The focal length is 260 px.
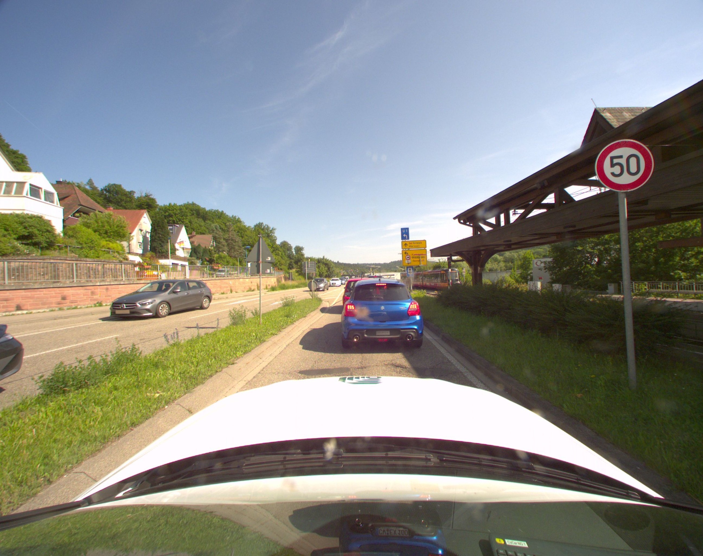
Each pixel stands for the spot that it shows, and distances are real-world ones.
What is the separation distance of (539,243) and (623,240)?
20044 mm

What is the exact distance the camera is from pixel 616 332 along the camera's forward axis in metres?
4.14

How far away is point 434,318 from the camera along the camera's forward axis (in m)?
8.16

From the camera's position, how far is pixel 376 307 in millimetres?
5345

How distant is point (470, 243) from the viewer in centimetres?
1027

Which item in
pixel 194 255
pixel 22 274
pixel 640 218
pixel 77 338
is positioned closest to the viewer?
pixel 640 218

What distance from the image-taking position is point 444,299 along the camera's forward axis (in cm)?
1131

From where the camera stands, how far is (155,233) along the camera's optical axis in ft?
168

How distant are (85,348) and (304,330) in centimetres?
500

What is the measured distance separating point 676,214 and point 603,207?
2171 mm

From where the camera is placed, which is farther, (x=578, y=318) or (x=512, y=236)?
(x=512, y=236)

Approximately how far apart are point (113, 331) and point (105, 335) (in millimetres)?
668

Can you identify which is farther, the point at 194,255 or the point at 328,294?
the point at 194,255

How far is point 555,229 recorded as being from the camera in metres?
7.17

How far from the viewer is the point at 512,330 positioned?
6.27 metres

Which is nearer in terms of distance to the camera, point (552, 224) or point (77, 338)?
point (552, 224)

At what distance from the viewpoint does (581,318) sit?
15.5 ft

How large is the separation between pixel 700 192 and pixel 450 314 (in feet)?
18.5

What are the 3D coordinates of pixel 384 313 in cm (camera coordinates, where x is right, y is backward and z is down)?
(57, -531, 73)

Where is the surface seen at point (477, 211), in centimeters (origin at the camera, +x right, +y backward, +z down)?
(530, -1152, -280)

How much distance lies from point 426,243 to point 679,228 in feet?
62.1

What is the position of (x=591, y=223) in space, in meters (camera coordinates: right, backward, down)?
(5.76, -6.42, -1.27)

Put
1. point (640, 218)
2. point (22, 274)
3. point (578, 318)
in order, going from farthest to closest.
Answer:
point (22, 274) → point (640, 218) → point (578, 318)
